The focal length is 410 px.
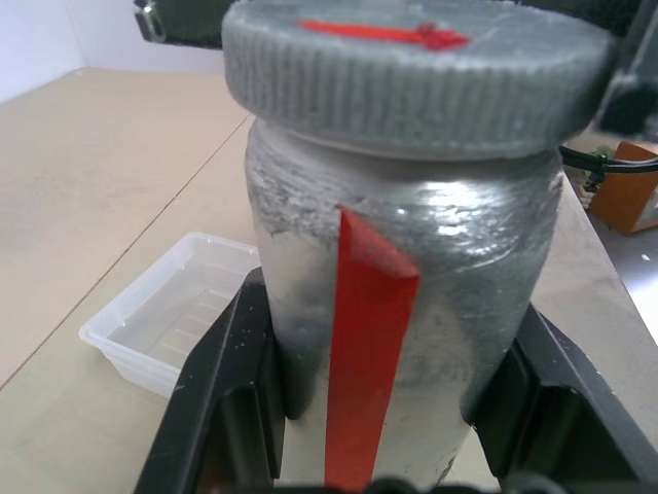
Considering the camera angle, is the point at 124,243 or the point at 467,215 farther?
the point at 124,243

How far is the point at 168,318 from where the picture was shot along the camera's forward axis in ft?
0.907

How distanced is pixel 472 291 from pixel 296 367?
3.2 cm

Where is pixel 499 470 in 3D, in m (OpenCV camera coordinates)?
(0.029, 0.039, 0.070)

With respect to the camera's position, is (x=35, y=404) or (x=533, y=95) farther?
(x=35, y=404)

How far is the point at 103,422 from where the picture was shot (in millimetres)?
229

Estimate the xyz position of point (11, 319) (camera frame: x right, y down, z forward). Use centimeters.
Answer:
(-23.5, 5.1, 29.0)

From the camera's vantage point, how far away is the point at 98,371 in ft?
0.834

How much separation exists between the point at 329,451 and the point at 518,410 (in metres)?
0.033

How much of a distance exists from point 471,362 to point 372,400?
0.053ft

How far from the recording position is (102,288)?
0.308 meters

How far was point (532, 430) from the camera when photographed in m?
0.064

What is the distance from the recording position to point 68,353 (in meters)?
0.264

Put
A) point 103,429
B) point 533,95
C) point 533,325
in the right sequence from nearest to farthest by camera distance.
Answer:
point 533,95 < point 533,325 < point 103,429

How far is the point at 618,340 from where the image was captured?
268 mm

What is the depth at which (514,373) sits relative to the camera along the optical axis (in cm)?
6.4

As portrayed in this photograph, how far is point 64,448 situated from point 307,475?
0.205 metres

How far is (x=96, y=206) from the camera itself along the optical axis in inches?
15.95

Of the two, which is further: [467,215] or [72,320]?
[72,320]

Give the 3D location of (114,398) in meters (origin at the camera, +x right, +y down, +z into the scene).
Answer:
(-0.131, 0.090, 0.239)

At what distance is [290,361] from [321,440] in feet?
0.062

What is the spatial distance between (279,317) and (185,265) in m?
0.238

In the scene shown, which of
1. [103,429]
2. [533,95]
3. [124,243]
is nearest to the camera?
[533,95]
